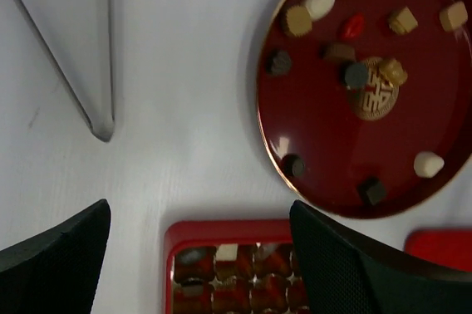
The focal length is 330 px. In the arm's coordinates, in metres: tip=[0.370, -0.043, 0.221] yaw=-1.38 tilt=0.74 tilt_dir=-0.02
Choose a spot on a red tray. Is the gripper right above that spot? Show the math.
Red tray: pixel (307, 118)
Where the gripper would land: (165, 156)
Gap right in the picture ≈ 0.158 m
Gap up in the picture ≈ 0.040 m
Picture right, in the arm's axes = (cos(yaw), sin(yaw)) = (cos(-1.38), sin(-1.38)) = (0.190, -0.982)
Picture up, in the arm's axes = (-sin(yaw), cos(yaw)) = (0.982, 0.190)
Move = gap right * picture right + gap up * picture up = 0.158 * (0.190, -0.982) + 0.040 * (0.982, 0.190) = (0.069, -0.148) m
Target = tip + move = (0.370, -0.043) + (0.069, -0.148) = (0.439, -0.191) m
Distance to move = sqrt(0.069^2 + (-0.148)^2) = 0.163 m
Lined up (within 0.02 m)? 0.163 >= 0.02, so no
